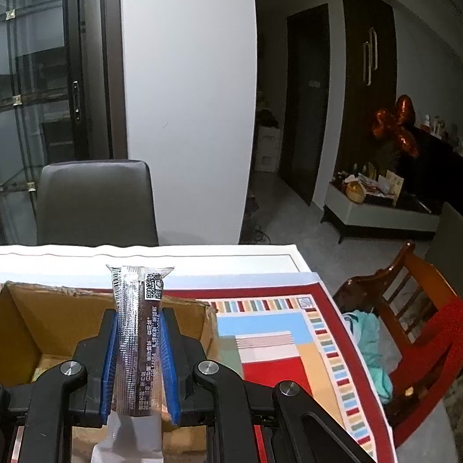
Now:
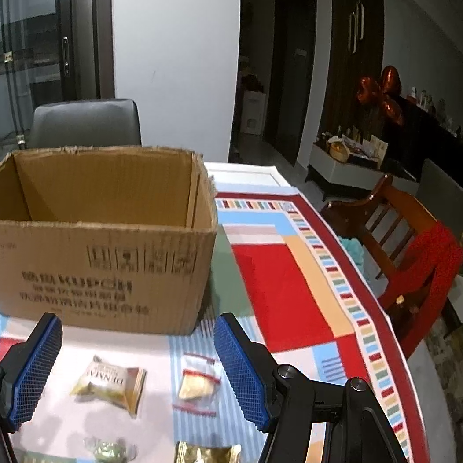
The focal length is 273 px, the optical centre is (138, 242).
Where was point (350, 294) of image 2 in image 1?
[357, 409]
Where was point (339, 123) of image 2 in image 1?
[354, 159]
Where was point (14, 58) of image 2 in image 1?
[22, 96]
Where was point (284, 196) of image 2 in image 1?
[302, 287]
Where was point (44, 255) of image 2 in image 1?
hidden
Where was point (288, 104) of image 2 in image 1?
[303, 140]
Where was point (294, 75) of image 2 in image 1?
[308, 110]
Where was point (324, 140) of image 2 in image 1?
[340, 179]
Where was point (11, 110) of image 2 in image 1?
[21, 153]
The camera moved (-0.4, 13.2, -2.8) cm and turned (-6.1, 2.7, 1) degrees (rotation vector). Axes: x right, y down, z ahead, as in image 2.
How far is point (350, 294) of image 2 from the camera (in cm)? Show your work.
Match in image 1: (357, 409)
Lens distortion: too large to triangulate
Estimated depth ≈ 30.6 cm
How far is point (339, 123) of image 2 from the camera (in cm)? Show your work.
Match in image 1: (354, 159)
Lens distortion: too large to triangulate
Estimated depth ≈ 176.9 cm
